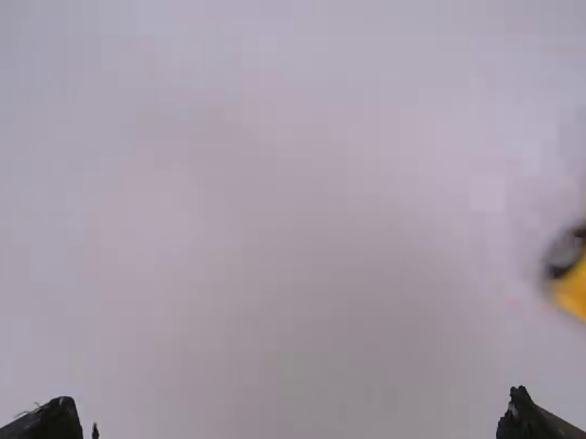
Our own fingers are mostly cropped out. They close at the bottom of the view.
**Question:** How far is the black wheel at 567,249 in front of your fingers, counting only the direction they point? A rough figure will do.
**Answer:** I'd say 12 cm.

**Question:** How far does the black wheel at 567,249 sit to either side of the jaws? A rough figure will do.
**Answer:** 14 cm right to line up with the black wheel at 567,249.

